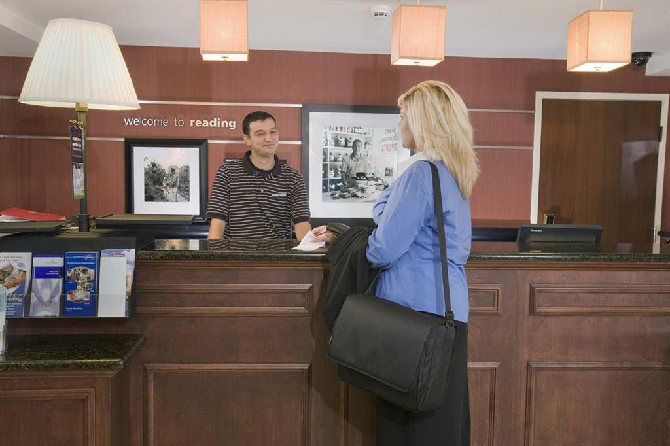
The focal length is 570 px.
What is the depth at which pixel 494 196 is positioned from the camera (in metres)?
5.47

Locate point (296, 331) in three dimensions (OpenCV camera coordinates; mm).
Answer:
(-151, 422, 2209)

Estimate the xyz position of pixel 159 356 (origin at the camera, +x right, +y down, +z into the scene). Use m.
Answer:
(-0.67, 0.51, 2.18)

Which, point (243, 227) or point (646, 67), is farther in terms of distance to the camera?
point (646, 67)

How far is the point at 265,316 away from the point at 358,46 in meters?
3.40

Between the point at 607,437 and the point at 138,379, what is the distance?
191 cm

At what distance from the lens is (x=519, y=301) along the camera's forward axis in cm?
229

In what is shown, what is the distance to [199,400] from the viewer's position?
220cm

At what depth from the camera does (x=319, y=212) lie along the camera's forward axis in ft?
17.3

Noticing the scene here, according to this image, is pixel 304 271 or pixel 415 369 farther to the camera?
pixel 304 271

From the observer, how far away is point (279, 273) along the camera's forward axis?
7.16ft

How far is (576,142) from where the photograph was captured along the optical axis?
5.48 meters

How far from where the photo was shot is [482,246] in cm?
249

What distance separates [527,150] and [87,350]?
4570 millimetres

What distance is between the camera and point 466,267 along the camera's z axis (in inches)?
87.8

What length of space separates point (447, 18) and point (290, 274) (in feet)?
8.91

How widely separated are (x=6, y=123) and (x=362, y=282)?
4390 mm

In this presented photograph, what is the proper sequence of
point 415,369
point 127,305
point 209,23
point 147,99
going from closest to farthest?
point 415,369 < point 127,305 < point 209,23 < point 147,99

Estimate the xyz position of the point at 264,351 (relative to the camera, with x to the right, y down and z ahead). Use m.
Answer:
(-0.28, 0.50, 2.21)

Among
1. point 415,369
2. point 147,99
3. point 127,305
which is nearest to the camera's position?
point 415,369

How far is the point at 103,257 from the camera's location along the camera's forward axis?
2031 millimetres

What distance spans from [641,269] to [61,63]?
7.66 feet

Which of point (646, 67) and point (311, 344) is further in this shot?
point (646, 67)
